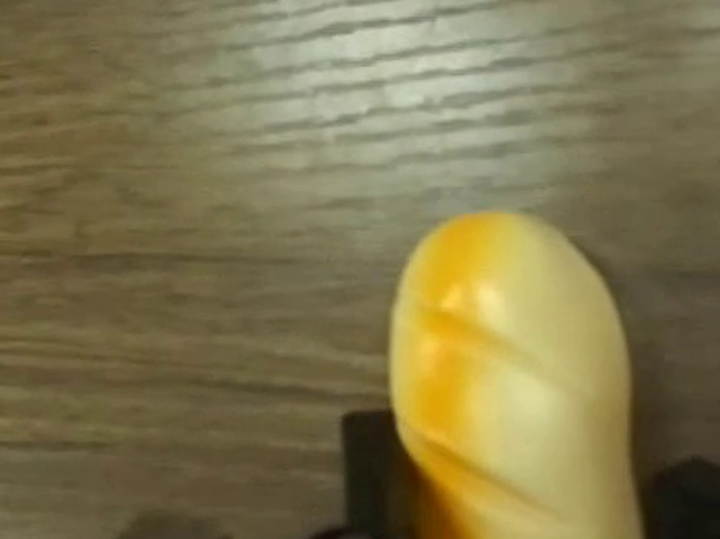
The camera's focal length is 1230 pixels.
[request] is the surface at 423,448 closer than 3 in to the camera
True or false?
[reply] false
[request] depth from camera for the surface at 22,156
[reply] about 8.0 in
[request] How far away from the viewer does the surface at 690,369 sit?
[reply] about 6.3 in
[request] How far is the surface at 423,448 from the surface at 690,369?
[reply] about 1.5 in
